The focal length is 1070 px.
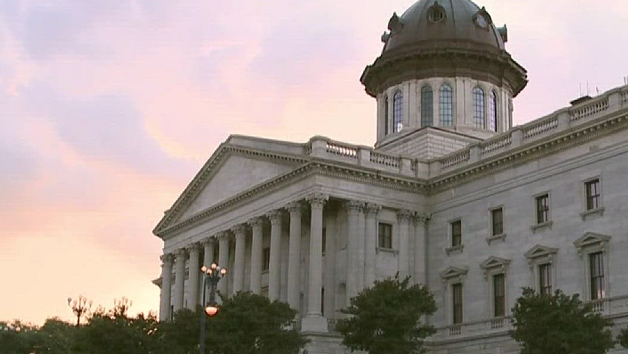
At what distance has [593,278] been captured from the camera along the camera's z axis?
49.9 meters

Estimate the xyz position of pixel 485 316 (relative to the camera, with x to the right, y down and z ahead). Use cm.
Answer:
(909, 737, 5590)

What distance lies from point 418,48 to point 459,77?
3.34m

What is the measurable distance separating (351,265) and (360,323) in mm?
10615

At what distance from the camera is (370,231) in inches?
2361

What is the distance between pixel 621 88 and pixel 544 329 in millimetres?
13930

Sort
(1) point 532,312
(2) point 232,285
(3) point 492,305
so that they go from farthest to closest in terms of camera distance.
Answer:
(2) point 232,285, (3) point 492,305, (1) point 532,312

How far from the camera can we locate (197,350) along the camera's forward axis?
49.3m

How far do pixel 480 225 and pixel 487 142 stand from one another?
4.83 m

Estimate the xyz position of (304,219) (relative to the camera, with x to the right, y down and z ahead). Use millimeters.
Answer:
(-541, 2482, 62737)

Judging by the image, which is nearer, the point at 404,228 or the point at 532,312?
the point at 532,312

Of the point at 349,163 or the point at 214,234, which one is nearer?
the point at 349,163

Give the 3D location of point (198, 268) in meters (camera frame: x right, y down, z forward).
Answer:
(-7.82, 6.20, 73.61)

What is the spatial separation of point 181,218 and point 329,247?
57.8 feet

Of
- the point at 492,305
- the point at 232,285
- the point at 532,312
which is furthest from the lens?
the point at 232,285

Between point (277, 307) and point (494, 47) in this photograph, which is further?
point (494, 47)

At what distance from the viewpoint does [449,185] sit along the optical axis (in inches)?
2397

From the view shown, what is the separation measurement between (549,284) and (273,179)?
18.2 meters

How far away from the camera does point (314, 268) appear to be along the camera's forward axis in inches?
2281

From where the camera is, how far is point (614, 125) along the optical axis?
49672 mm

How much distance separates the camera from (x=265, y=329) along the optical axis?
47.2 m

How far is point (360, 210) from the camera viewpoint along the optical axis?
59.9m

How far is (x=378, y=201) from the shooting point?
199 feet
